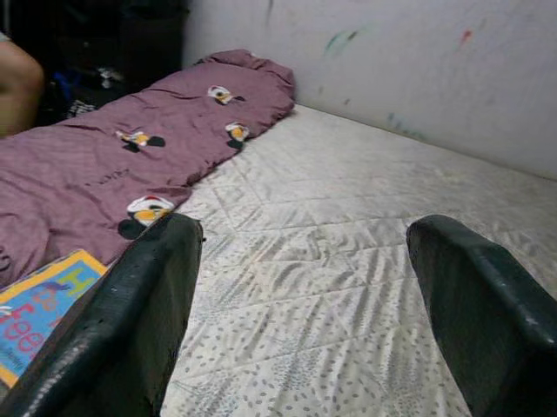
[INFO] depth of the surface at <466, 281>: 7.4 cm.
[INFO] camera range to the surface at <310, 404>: 45.8 cm.
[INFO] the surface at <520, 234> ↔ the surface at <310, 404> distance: 75.9 cm.
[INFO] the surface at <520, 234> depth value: 91.4 cm.
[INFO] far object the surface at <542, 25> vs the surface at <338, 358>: The surface at <542, 25>.
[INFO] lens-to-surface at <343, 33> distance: 132.0 cm.
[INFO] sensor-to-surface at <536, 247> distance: 87.5 cm.
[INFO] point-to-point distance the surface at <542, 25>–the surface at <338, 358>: 121.1 cm.
